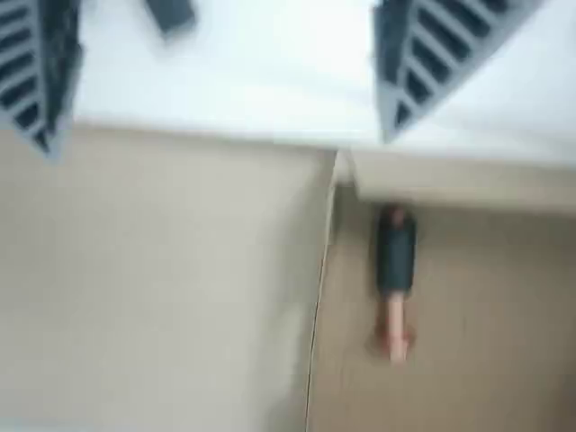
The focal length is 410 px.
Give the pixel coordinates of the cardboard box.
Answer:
(180, 288)

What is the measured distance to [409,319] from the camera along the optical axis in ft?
1.040
